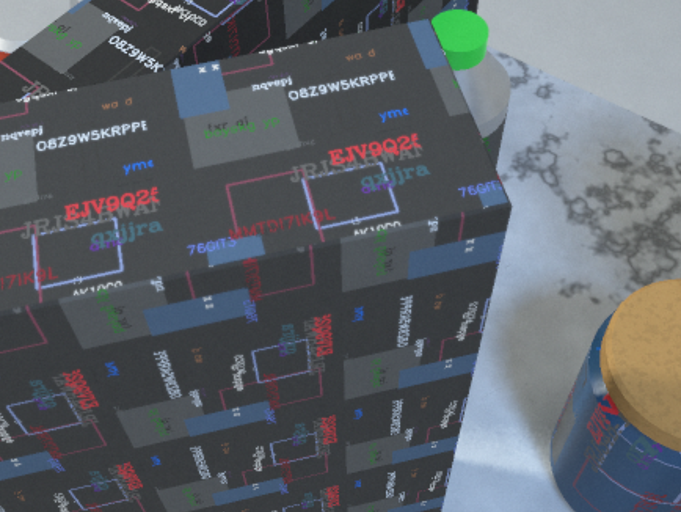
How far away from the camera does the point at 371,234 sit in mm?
206

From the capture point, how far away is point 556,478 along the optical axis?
47.4 centimetres

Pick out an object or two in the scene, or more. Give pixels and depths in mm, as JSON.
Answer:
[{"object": "jar", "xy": [672, 409], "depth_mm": 370}]

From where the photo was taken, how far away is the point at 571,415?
433mm

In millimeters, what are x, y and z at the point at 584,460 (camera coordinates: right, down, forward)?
(108, 90, 429)

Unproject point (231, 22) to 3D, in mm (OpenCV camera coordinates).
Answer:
(-46, -98, 392)

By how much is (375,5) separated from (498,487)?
25.2cm

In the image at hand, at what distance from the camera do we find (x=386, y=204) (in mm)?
210

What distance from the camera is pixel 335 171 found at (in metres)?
0.215

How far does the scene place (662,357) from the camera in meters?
0.382

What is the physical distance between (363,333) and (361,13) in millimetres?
277

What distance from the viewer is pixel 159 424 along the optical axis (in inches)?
10.19

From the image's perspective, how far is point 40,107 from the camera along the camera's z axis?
227mm
